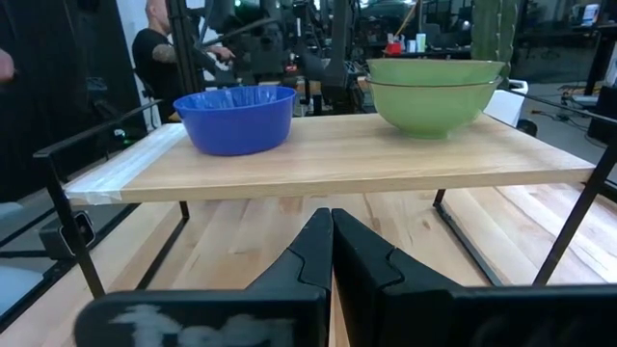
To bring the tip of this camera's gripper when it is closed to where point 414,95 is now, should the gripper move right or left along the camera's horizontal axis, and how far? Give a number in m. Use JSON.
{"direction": "right", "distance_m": 0.075}

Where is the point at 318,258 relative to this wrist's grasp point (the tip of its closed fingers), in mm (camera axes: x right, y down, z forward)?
(-8, 0, -40)

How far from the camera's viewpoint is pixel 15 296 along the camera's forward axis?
34.2cm

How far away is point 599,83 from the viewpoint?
332.2 centimetres

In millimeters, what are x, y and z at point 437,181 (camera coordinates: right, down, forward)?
(93, 5, 224)

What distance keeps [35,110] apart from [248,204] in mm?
1768

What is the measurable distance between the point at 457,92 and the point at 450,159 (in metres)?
0.052

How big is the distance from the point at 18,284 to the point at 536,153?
1.801 feet

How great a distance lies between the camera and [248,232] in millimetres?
421

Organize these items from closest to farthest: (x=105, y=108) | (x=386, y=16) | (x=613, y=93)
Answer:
(x=105, y=108)
(x=613, y=93)
(x=386, y=16)

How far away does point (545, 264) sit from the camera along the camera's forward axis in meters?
0.273

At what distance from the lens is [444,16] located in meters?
3.599

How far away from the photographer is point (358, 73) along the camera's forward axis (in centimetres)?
67.4

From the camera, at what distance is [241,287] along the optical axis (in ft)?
1.102

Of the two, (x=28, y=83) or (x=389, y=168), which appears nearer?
(x=389, y=168)

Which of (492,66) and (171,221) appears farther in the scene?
(171,221)

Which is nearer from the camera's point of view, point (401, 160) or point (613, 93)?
point (401, 160)

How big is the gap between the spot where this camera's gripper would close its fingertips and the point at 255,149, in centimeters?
19.1

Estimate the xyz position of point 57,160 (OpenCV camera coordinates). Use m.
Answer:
(-0.186, -0.011, 0.230)

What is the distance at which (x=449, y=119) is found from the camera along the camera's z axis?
0.258 meters

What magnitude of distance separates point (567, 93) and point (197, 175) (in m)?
4.465

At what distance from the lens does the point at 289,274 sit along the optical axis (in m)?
0.062

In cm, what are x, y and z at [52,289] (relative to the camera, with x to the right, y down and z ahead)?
(-28.8, 13.0, 34.9)

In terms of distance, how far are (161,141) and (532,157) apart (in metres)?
0.350

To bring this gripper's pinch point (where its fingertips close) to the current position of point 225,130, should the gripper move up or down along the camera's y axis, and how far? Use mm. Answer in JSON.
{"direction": "up", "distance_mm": 57}

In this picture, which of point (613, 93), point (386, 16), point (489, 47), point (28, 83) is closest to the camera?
point (489, 47)

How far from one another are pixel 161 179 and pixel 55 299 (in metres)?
0.226
